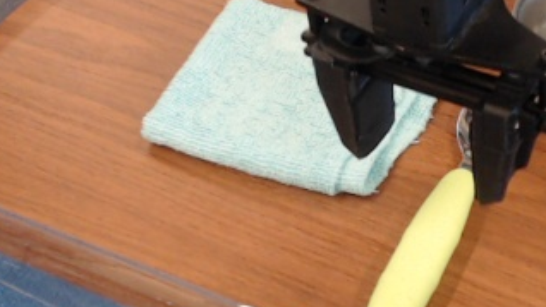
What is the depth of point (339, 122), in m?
0.387
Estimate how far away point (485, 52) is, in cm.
33.5
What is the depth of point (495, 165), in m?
0.356
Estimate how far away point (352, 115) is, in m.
0.379
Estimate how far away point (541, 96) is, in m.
0.339
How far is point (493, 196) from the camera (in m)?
0.370
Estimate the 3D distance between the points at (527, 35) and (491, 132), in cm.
3.4
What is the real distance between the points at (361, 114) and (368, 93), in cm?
0.8
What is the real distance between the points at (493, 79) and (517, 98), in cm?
1.6
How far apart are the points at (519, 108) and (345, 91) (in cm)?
6.8
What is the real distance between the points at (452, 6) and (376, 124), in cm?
8.5
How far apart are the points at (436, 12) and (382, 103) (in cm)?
8.0
